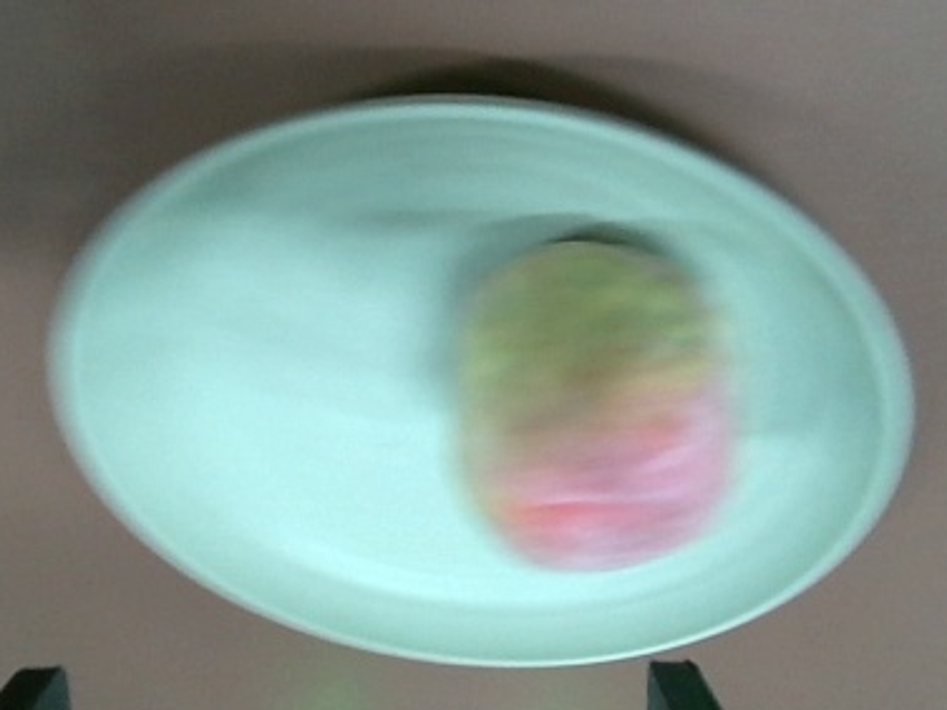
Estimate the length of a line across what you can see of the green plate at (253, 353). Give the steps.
Physical size ≈ 22.1 cm
Edges: (54, 382), (907, 382)
Size in pixels = 907 − 54 = 853 px
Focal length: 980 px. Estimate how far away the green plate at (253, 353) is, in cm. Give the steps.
Distance from the camera = focal length × physical size / size in pixels = 980 × 22.1 / 853 = 25.4 cm
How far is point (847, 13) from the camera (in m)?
0.200
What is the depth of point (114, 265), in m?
0.239
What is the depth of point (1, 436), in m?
0.331
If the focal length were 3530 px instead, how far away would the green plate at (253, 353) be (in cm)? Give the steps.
Distance from the camera = focal length × physical size / size in pixels = 3530 × 22.1 / 853 = 91.5 cm
